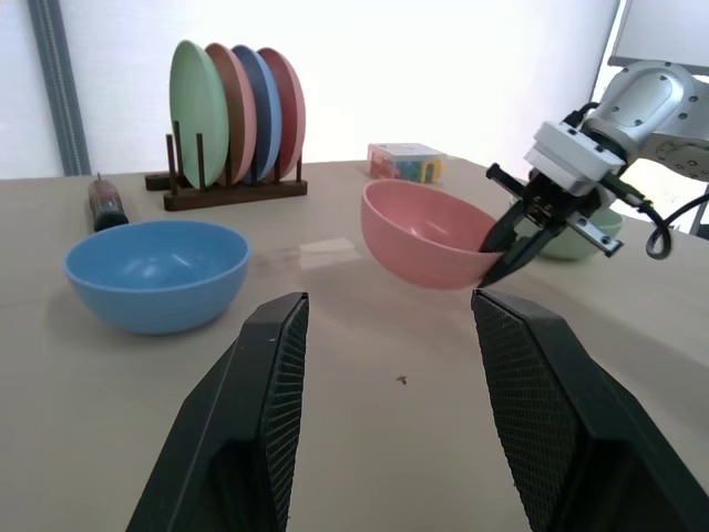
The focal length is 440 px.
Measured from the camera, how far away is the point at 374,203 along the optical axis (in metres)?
0.438

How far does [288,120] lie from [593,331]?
466 mm

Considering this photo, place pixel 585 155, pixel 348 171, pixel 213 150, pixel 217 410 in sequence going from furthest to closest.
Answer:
1. pixel 348 171
2. pixel 213 150
3. pixel 585 155
4. pixel 217 410

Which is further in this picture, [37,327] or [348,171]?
[348,171]

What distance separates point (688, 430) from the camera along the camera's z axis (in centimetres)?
28.8

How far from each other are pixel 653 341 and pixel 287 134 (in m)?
0.507

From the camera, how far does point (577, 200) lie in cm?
33.4

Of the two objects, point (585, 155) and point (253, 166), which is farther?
point (253, 166)

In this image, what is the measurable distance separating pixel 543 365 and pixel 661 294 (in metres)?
0.509

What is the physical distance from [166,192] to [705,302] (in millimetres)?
712

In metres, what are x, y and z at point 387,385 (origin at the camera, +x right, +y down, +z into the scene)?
(0.024, 0.082, 0.307)

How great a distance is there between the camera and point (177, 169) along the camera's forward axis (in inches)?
26.16

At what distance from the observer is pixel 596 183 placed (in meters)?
0.316

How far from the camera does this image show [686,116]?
317 mm

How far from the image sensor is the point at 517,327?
0.077 m

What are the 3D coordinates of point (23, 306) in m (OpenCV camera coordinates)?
(-0.276, 0.032, 0.364)

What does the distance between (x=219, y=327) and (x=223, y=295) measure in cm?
2.7

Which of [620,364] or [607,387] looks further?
[620,364]

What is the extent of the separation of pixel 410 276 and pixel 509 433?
0.306 meters

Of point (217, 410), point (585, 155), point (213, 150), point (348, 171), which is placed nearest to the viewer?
point (217, 410)

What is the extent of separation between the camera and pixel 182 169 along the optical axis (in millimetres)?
660

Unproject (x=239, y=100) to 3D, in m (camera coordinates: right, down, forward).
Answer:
(-0.147, -0.219, 0.568)

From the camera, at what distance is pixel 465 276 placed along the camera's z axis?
0.374 m
